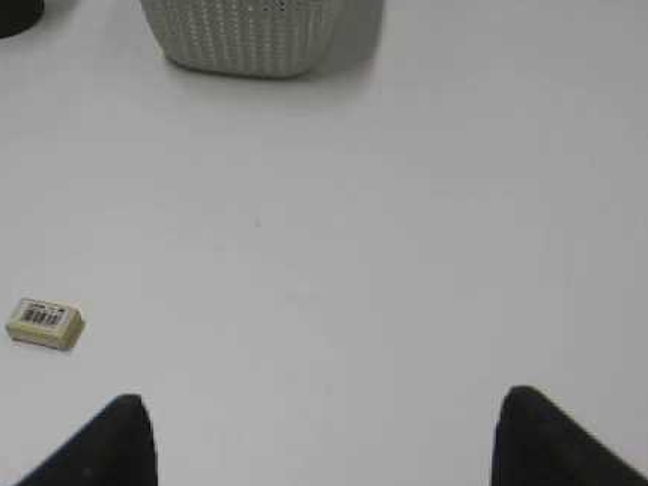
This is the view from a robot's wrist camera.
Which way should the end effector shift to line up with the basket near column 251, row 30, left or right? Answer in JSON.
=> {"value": "left"}
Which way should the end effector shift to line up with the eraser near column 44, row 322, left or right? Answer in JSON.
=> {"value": "left"}
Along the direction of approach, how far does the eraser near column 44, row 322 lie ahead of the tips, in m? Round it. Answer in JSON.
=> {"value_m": 0.25}
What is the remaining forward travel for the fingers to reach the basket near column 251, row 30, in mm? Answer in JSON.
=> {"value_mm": 429}
